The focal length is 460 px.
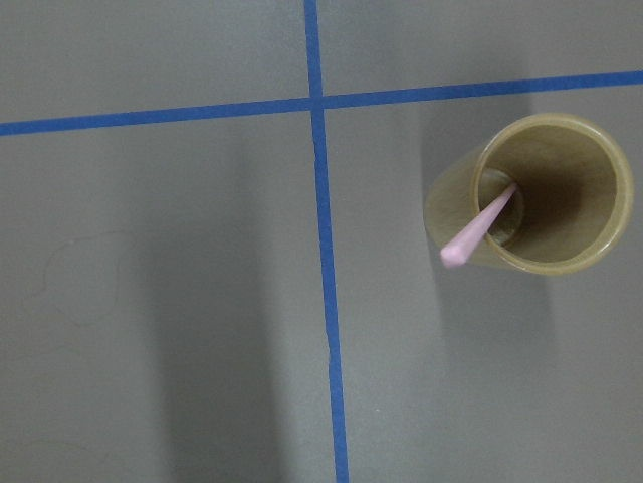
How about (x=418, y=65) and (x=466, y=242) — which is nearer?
(x=466, y=242)

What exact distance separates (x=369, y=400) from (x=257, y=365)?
9.1cm

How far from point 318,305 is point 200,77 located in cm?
20.0

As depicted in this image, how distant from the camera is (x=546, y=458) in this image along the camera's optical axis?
35.7 cm

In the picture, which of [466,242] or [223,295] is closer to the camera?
[466,242]

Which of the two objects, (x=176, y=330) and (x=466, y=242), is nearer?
(x=466, y=242)

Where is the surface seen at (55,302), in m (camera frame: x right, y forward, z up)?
(-0.213, 0.369, -0.050)

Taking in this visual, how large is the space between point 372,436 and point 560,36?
13.34 inches

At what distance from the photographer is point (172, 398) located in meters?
0.367

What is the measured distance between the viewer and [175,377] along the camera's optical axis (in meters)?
0.367

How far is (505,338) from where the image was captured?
35.7cm

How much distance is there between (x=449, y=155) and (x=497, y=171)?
0.123 ft

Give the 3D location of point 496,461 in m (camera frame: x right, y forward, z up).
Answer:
(0.135, 0.359, -0.171)

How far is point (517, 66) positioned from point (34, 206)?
0.393 metres

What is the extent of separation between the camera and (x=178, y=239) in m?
0.365

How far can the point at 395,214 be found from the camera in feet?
1.178

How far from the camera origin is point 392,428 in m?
0.361

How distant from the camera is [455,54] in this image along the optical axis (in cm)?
35.5

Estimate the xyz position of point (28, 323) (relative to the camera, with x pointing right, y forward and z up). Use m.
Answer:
(-0.235, 0.371, -0.067)

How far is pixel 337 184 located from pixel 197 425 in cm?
21.9

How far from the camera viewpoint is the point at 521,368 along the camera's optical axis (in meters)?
0.357
